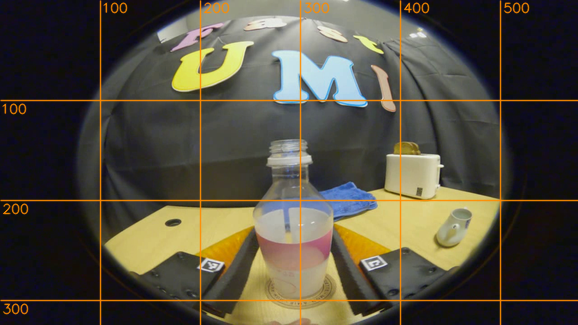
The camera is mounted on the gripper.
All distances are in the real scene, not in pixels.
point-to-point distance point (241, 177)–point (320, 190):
11 in.
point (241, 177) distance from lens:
17 in.
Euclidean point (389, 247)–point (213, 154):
21 in.
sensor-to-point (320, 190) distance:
20 in.
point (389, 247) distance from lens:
7 in.
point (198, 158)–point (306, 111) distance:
16 in.
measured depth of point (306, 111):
18 in.
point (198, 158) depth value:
16 in.
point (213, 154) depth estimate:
16 in.
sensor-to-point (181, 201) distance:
16 in.
